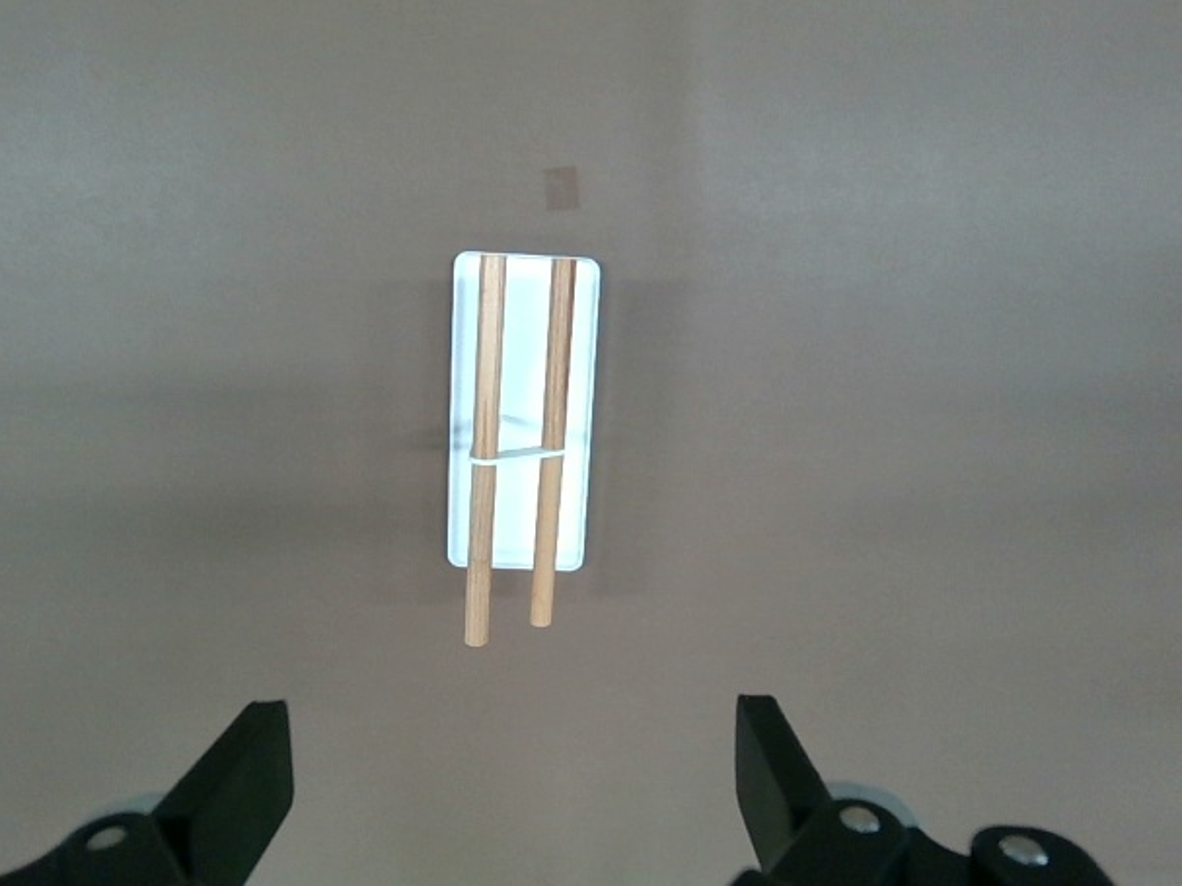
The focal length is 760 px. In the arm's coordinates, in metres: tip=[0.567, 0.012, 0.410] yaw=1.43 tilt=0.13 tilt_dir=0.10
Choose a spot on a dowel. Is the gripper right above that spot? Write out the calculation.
Dowel: pixel (491, 306)
Spot straight below the gripper: (534, 396)
Gap right in the picture ≈ -0.020 m
Gap up in the picture ≈ 0.073 m
Picture right, in the arm's axes = (cos(yaw), sin(yaw)) = (cos(1.43), sin(1.43)) = (0.140, 0.990)
Picture up, in the arm's axes = (-sin(yaw), cos(yaw)) = (-0.990, 0.140)
Move = gap right * picture right + gap up * picture up = -0.020 * (0.140, 0.990) + 0.073 * (-0.990, 0.140) = (-0.075, -0.010) m
New position = tip + move = (0.567, 0.012) + (-0.075, -0.010) = (0.492, 0.002) m
Distance to move = sqrt((-0.075)^2 + (-0.010)^2) = 0.076 m
Lined up (within 0.02 m)? 0.076 >= 0.02, so no
